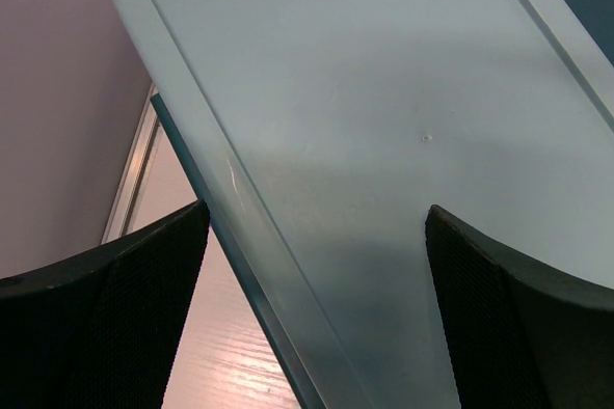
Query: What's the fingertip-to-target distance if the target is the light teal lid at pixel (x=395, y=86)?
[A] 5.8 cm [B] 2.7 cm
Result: A
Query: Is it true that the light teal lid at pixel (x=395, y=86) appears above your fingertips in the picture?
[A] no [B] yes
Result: B
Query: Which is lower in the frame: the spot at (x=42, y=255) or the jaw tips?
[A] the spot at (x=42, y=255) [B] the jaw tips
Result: A
